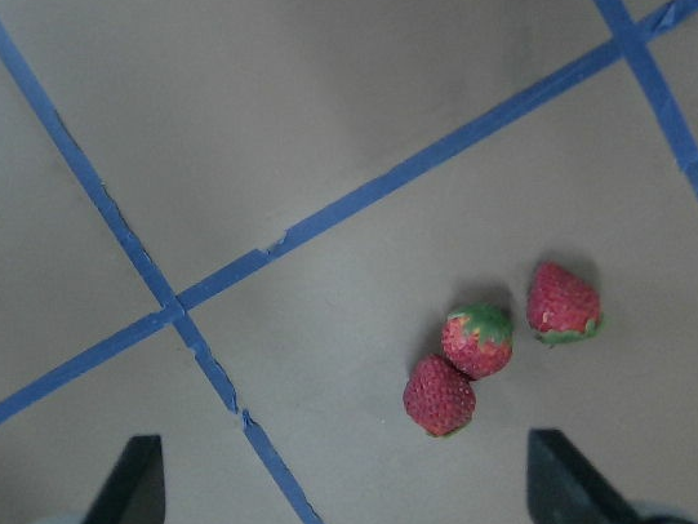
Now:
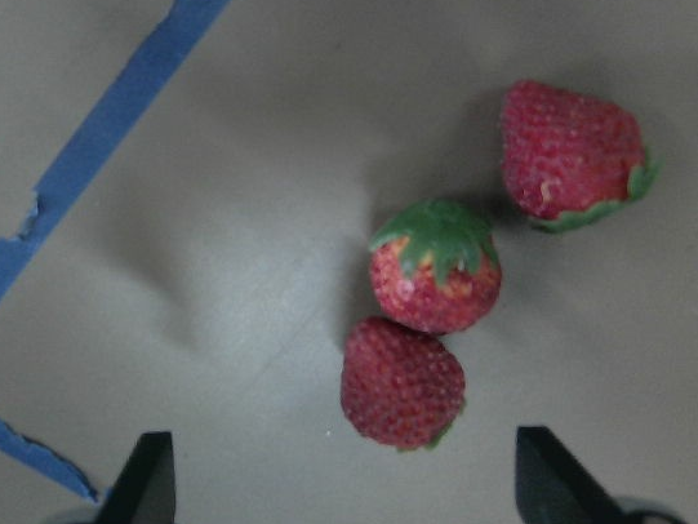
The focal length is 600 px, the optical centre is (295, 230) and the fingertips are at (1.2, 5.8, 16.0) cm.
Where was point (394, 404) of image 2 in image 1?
[435, 400]
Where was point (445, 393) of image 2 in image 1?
[463, 405]
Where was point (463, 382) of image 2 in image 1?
[474, 405]
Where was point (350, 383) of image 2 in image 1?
[414, 384]
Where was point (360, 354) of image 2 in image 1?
[425, 369]
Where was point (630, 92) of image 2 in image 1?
[604, 285]
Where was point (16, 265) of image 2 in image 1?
[258, 265]
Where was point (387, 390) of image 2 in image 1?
[434, 392]
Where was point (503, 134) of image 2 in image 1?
[532, 284]
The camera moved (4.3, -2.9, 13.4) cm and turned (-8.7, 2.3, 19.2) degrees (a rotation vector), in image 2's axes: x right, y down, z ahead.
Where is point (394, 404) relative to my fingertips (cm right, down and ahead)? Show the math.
Match in image 1: (435, 400)
Lens distortion: small
With the camera's turn undone = (435, 400) rotated by (8.7, -2.3, -19.2) degrees = (439, 256)
Parallax in y = 256 - 404 = -148 px
Pixels from centre = 256 - 230 = 26 px
Depth = (focal length × move down - pixels from centre × move ahead) / parallax = (600 × (-2.9) - 26 × 13.4) / (-148) = (-1740 - 348.4) / (-148) = -2088.4 / (-148) = 14.1 cm
Right of the camera = (x - centre x) × depth / focal length = (394 - 295) × 14.1 / 600 = 2.3 cm
Down from the camera = (y - centre y) × depth / focal length = (404 - 230) × 14.1 / 600 = 4.1 cm
From the fingertips = (right, down, depth) - fingertips = (2.3, 4.1, 14.1) - (1.2, 5.8, 16.0) = (1.1, -1.7, -1.9) cm
Would the fingertips close on that exact spot? no
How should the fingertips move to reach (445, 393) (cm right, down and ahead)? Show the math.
Match in image 1: (463, 405)
Lens distortion: small
With the camera's turn undone = (463, 405) rotated by (8.7, -2.3, -19.2) degrees = (465, 252)
Parallax in y = 252 - 393 = -141 px
Pixels from centre = 252 - 230 = 22 px
Depth = (focal length × move down - pixels from centre × move ahead) / parallax = (600 × (-2.9) - 22 × 13.4) / (-141) = (-1740 - 294.8) / (-141) = -2034.8 / (-141) = 14.4 cm
Right of the camera = (x - centre x) × depth / focal length = (445 - 295) × 14.4 / 600 = 3.6 cm
Down from the camera = (y - centre y) × depth / focal length = (393 - 230) × 14.4 / 600 = 3.9 cm
From the fingertips = (right, down, depth) - fingertips = (3.6, 3.9, 14.4) - (1.2, 5.8, 16.0) = (2.4, -1.9, -1.6) cm
Would the fingertips close on that exact spot? no
